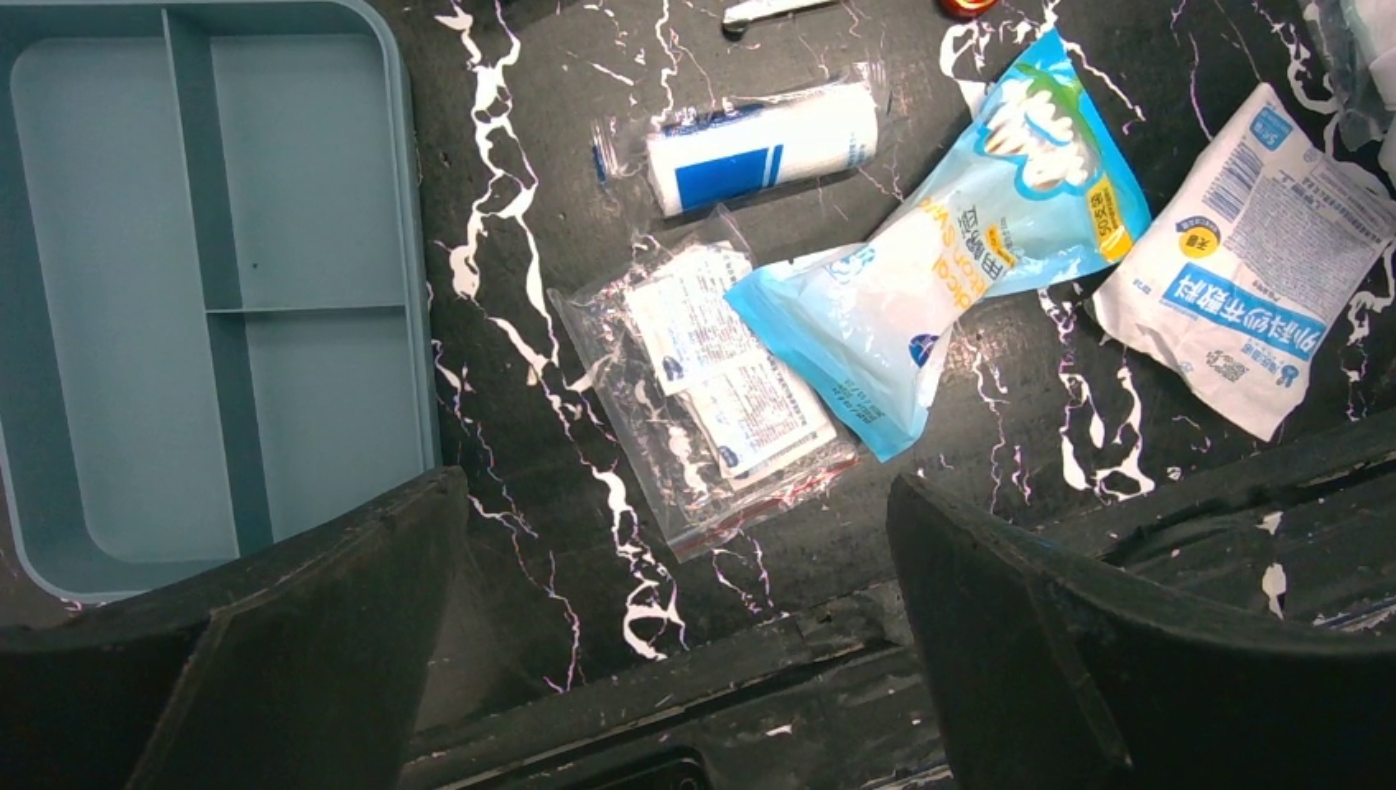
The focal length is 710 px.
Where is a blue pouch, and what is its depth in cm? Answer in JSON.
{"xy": [955, 265], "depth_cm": 26.2}
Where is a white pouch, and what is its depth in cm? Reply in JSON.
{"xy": [1258, 272], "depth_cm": 28.5}
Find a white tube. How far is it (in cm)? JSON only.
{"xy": [766, 147], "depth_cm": 25.4}
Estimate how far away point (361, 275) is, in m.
0.281
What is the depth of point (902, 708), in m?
0.328
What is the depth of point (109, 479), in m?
0.287
